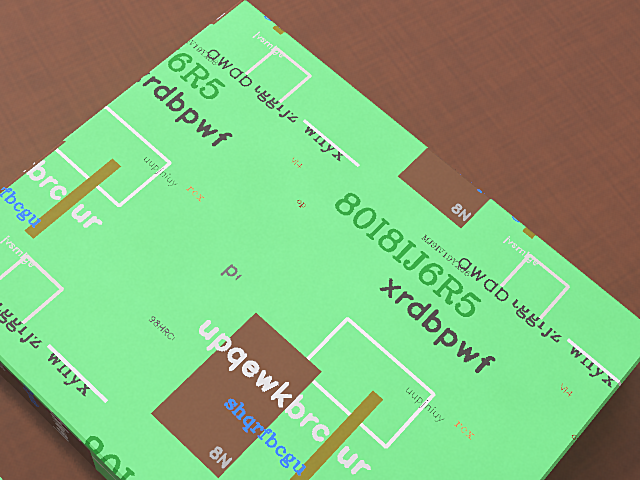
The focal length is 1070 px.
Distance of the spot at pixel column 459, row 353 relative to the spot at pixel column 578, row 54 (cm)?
12.6

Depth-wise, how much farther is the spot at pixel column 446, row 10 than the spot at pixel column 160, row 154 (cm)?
6.0

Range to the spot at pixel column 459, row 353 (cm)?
27.4

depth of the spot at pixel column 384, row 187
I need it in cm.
29.3

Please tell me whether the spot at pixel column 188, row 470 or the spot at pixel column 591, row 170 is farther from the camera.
spot at pixel column 591, row 170

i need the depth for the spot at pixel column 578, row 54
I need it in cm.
34.9

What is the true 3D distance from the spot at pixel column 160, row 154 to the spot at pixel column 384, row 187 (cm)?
6.2

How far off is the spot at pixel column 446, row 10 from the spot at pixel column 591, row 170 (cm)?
7.2

